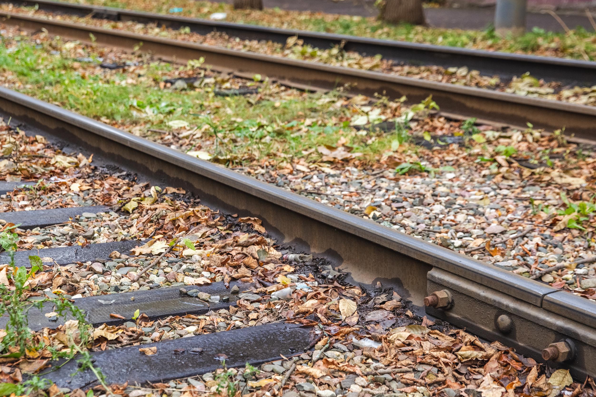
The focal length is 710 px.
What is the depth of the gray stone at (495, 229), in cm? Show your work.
Opposite edges: (485, 229), (506, 229)
True size ~ 12.6 cm
Apparent size = 506 - 485 = 21 px
Depth = focal length * true size / apparent size = 710 * 12.6 / 21 = 426.0 cm
